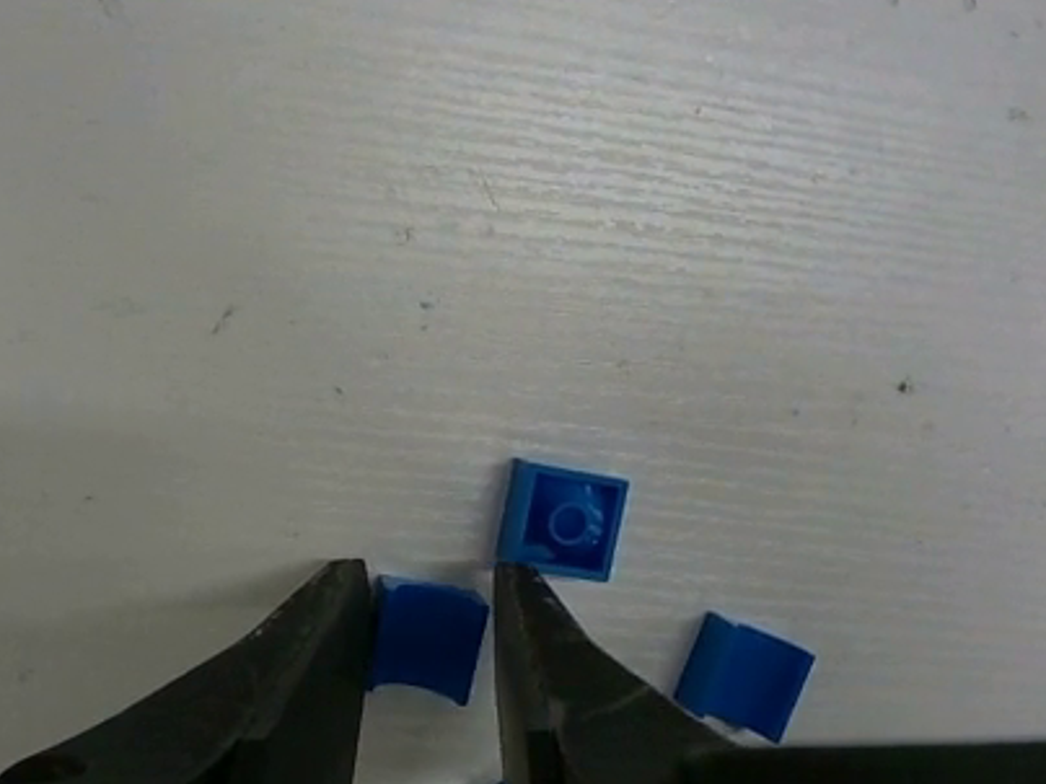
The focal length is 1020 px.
Would the small blue brick located at column 560, row 523 go between two walls 0.04 m apart? Return a boolean. true
Any idea how far the small blue brick located at column 560, row 523 is from the blue plastic arch brick located at column 428, row 640 (m)? Round it. 0.03 m
